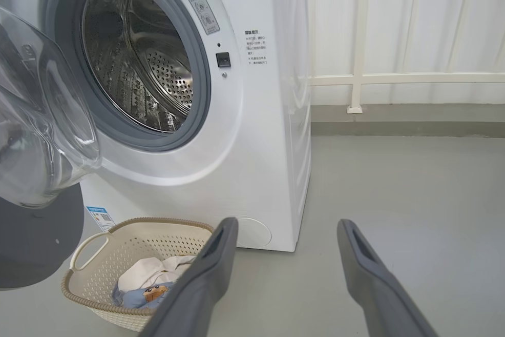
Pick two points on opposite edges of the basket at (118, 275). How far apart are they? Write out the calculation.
Physical size ≈ 22.9 cm
Opposite edges: (93, 310), (161, 218)
Size in pixels = sqrt((161 - 93)^2 + (310 - 218)^2) = 114 px
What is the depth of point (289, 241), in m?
0.580
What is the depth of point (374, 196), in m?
0.779
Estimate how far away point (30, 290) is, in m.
0.604
